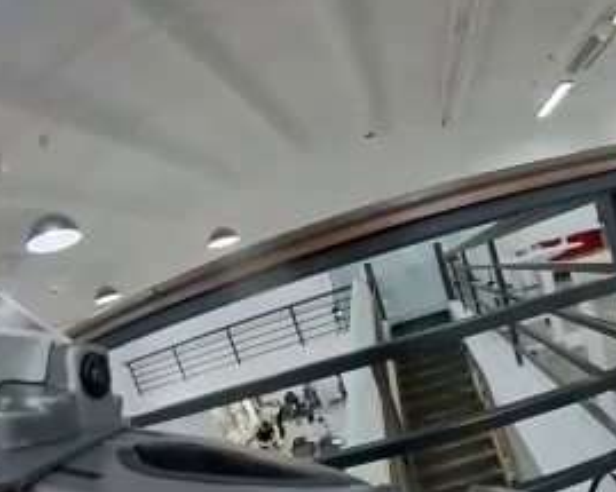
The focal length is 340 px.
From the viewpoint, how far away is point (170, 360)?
7.973 m

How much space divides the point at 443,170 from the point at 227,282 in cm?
595.6

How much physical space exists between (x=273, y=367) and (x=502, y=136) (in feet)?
21.774

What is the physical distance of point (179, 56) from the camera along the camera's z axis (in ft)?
12.133

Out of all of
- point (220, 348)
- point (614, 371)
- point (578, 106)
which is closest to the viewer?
point (614, 371)

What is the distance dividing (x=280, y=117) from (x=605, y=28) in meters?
4.315

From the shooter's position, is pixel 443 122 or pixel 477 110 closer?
pixel 477 110

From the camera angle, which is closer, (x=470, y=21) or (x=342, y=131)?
(x=470, y=21)

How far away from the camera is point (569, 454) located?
2.922 feet

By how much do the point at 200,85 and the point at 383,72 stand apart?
2.246 metres

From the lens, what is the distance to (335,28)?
349.1 centimetres

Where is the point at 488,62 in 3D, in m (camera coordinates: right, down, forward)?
(2.189, -2.566, 4.028)

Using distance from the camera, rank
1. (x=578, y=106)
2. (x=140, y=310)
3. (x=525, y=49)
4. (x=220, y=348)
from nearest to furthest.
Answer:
(x=140, y=310), (x=525, y=49), (x=578, y=106), (x=220, y=348)

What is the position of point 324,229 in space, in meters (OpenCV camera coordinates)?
(0.026, -0.027, 0.589)

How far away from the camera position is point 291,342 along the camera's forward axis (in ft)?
23.692

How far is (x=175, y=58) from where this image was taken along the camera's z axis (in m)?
3.715

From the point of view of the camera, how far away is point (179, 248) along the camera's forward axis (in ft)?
25.014

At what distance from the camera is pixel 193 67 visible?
3.914 metres

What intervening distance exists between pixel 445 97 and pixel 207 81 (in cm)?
333.1

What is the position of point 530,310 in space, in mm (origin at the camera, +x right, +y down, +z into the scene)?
(364, 99, 484)

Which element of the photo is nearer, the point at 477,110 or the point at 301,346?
the point at 477,110

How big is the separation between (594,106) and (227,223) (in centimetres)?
713.4

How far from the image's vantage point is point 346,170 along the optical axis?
6.428 meters
